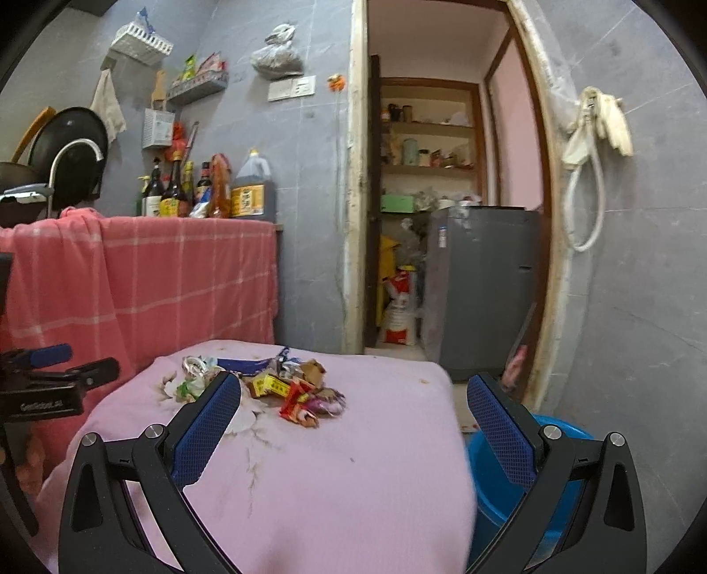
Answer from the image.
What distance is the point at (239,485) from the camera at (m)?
0.171 meters.
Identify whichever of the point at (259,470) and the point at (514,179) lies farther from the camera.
The point at (514,179).
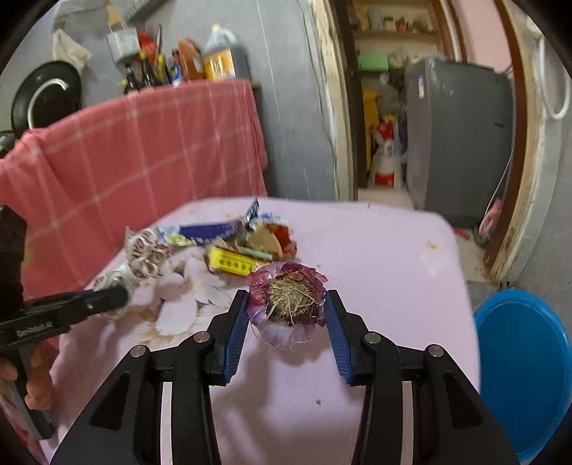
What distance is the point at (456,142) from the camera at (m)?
0.682 meters.
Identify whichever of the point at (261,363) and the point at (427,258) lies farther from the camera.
The point at (427,258).
